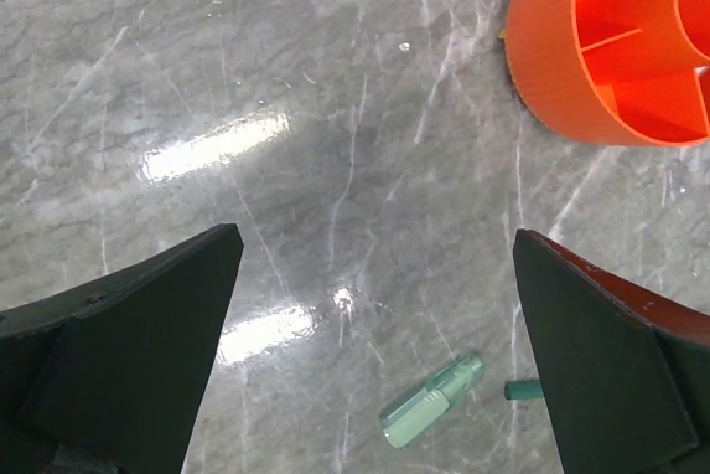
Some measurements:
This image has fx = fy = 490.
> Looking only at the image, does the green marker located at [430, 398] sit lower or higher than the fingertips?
Lower
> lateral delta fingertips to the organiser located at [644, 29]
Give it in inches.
5.6 inches right
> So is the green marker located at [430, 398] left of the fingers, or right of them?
Right
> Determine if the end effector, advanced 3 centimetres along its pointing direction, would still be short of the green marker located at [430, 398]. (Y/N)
N
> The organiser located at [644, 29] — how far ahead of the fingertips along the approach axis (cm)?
15.3 centimetres
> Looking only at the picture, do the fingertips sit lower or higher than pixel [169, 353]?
Higher
